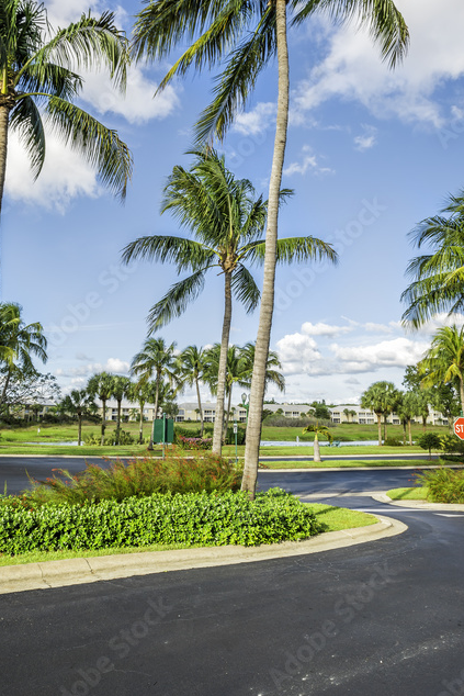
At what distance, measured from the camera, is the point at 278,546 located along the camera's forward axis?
925 cm

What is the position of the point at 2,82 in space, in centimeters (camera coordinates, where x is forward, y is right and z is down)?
(987, -416, -481)

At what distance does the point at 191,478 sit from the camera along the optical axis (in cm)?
1065

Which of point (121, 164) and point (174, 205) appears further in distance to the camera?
point (174, 205)

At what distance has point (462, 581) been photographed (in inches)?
312

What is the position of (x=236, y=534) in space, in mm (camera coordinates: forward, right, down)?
(9173, 46, 2834)

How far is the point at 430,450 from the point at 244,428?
14.8 metres

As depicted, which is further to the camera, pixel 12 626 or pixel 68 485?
pixel 68 485

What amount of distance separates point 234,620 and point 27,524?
3.66 metres

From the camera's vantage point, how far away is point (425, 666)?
5030 mm

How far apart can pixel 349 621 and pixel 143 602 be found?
6.82 feet

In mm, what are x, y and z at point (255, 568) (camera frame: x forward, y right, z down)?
(7940, 284, 2883)

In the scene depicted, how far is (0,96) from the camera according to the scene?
9.95 m

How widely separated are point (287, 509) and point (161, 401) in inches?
2148

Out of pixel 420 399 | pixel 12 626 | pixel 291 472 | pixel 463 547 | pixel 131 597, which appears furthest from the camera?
pixel 420 399

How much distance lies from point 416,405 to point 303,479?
5199 centimetres

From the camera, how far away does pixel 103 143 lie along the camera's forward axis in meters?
11.1

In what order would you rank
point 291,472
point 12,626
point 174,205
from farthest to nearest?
1. point 291,472
2. point 174,205
3. point 12,626

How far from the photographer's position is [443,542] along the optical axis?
10.7 metres

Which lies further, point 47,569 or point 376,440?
point 376,440

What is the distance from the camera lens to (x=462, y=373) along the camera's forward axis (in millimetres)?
41492

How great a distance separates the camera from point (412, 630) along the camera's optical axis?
19.3 ft

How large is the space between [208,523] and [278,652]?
416 cm
